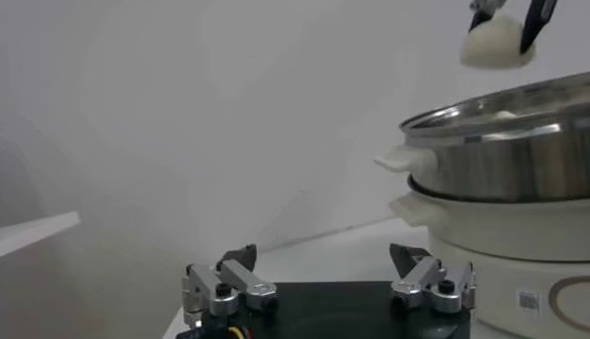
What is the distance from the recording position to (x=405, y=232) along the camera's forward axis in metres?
0.63

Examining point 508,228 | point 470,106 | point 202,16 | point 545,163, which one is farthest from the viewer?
point 202,16

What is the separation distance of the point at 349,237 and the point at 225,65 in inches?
16.53

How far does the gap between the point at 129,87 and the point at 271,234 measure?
41.0 cm

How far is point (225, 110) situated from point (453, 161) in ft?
1.57

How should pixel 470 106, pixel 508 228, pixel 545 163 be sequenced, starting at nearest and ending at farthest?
pixel 545 163 → pixel 508 228 → pixel 470 106

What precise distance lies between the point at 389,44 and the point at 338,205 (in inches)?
13.49

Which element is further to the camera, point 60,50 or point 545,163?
point 60,50

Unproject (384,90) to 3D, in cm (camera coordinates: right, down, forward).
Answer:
(18.3, -16.0, 67.4)

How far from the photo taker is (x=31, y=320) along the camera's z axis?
2.464 ft

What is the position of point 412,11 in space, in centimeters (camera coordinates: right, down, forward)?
(23.1, -30.9, 64.9)

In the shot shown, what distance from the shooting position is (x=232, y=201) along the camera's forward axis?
27.97 inches

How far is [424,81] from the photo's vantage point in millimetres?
672

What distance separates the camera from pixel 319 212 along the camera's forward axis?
717 millimetres

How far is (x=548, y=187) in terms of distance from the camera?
0.26m

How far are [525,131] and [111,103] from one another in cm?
68.9

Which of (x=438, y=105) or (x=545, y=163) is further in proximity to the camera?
(x=438, y=105)

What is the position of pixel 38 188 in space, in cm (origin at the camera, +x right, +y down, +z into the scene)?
(-52.5, 3.9, 69.9)

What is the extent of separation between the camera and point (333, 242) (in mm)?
675

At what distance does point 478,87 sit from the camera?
674 millimetres

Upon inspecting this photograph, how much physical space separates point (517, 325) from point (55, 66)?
0.83 m

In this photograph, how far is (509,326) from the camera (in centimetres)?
31.3

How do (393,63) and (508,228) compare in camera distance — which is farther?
(393,63)
